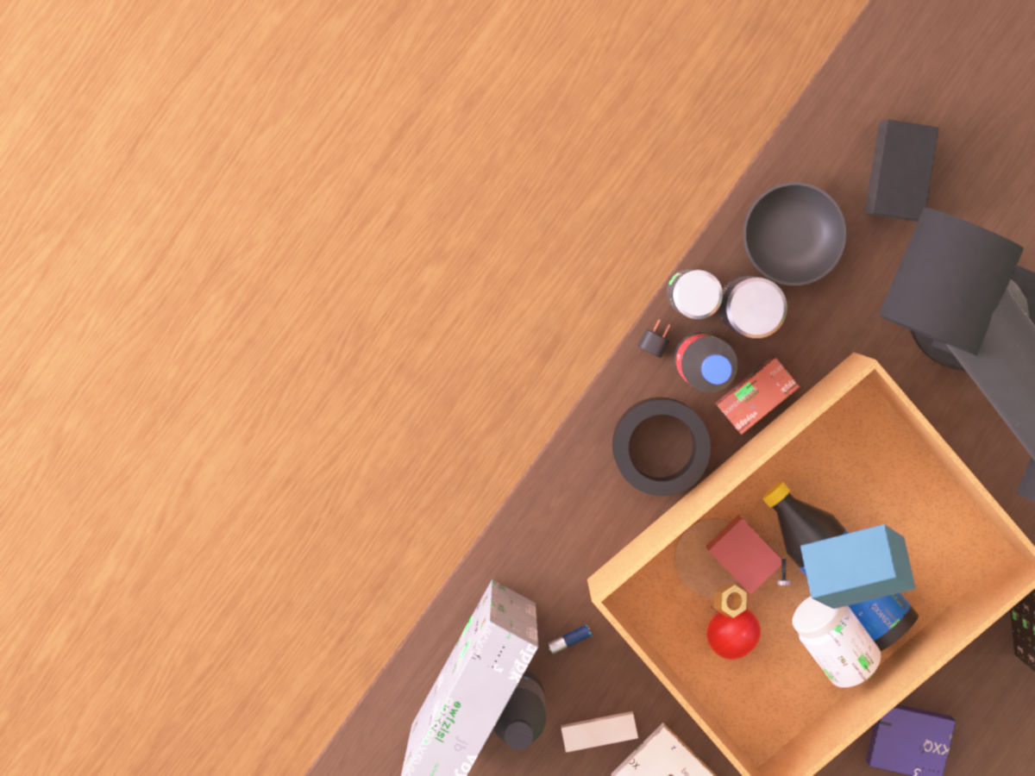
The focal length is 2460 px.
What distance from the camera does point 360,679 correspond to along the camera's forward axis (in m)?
3.529

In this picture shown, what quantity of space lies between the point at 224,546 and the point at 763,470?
3.299ft

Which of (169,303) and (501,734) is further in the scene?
(169,303)

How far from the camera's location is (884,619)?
2749mm

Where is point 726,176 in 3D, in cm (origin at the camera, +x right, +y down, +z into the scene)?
(29.7, -30.0, 348.5)

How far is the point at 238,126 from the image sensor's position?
3.480 m

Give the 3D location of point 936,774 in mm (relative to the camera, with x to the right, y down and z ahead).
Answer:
(477, 441, 2801)

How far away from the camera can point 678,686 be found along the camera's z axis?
8.882ft

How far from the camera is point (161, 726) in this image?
3532 mm

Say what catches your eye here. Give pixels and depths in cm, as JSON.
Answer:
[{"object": "nut", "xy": [737, 600], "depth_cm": 276.4}, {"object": "box", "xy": [757, 395], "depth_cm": 276.8}]

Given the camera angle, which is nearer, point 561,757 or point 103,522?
point 561,757

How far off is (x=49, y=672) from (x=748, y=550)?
122.5 cm

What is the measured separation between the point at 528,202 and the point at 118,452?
685 millimetres

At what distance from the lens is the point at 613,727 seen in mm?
2812

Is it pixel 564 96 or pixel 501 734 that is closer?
pixel 501 734

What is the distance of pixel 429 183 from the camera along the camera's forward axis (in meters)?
3.485

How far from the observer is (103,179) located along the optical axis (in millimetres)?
3484

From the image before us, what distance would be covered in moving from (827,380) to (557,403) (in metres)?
0.798
